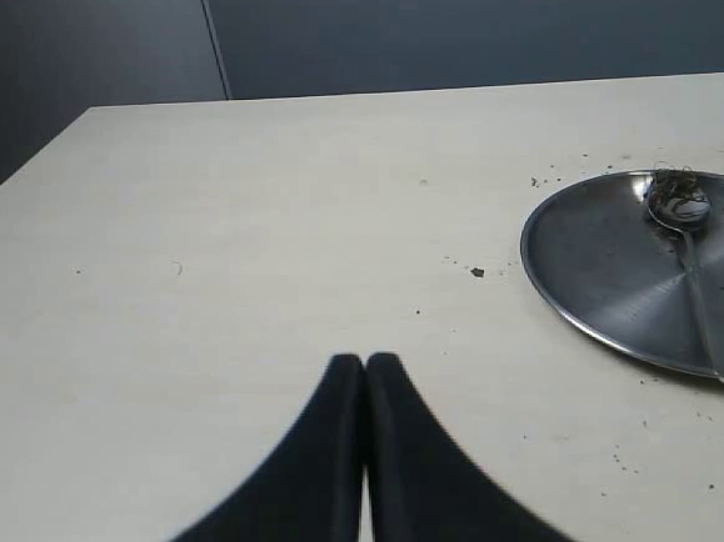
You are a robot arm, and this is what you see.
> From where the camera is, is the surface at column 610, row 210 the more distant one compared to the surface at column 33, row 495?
Yes
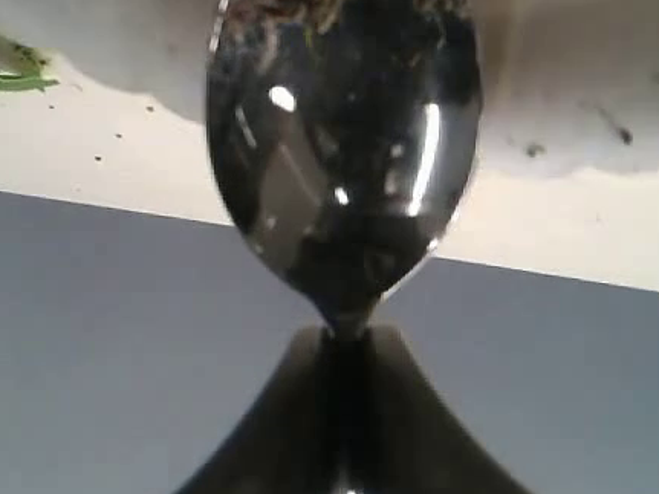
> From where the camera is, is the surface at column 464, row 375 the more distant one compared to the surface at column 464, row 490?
Yes
